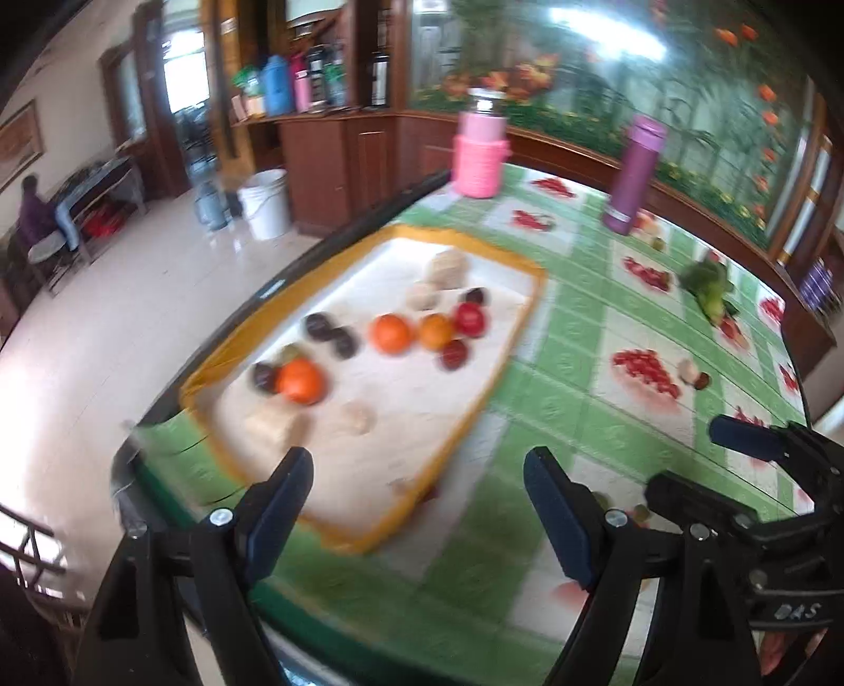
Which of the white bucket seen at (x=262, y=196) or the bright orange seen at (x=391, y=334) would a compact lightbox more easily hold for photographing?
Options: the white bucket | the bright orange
the bright orange
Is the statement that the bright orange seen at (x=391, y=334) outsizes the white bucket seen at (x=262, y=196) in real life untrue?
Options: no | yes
yes
